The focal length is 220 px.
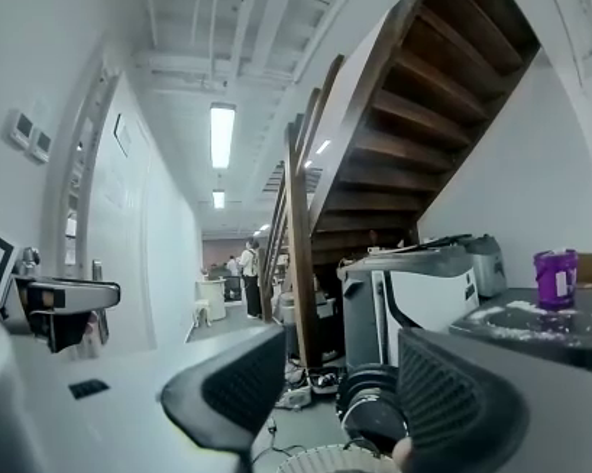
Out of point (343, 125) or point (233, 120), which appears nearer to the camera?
point (343, 125)

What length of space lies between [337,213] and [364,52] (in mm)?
1280

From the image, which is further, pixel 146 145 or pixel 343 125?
pixel 146 145

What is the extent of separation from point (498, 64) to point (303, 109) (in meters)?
1.650

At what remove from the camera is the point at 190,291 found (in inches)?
142.40

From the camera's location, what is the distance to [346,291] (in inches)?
44.03

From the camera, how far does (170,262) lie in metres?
2.626

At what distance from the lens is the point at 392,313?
0.890 meters

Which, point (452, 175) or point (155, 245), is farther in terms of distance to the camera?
point (155, 245)

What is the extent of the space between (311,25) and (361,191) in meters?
1.314

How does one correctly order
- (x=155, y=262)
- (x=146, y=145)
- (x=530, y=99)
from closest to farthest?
(x=530, y=99), (x=146, y=145), (x=155, y=262)

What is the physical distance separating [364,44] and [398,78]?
0.367m

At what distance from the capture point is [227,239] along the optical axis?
190.80 inches

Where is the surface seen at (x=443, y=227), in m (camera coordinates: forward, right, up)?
(1.795, 1.418, 0.073)

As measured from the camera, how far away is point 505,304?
0.543 meters

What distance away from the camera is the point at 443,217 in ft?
5.866

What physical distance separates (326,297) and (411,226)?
48.31 inches

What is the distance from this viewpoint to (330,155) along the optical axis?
1.423 metres

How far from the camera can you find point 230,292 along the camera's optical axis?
15.131 feet

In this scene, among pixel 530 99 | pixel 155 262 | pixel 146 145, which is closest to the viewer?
pixel 530 99

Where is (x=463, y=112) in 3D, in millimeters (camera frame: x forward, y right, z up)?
(1195, 1245, 966)

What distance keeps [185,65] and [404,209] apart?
6.941 ft

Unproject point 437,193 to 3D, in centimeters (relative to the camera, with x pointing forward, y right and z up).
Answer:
(182.1, 138.4, 42.7)
